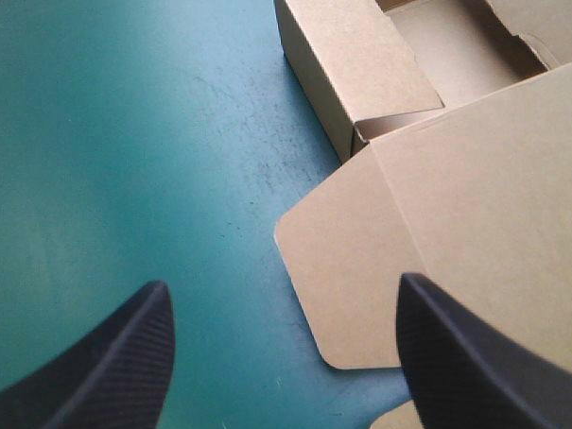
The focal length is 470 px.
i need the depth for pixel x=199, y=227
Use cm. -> 45
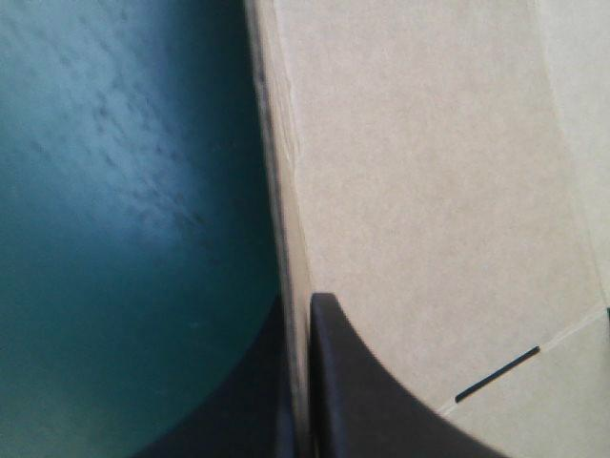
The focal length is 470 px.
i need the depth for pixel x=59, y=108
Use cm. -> 20
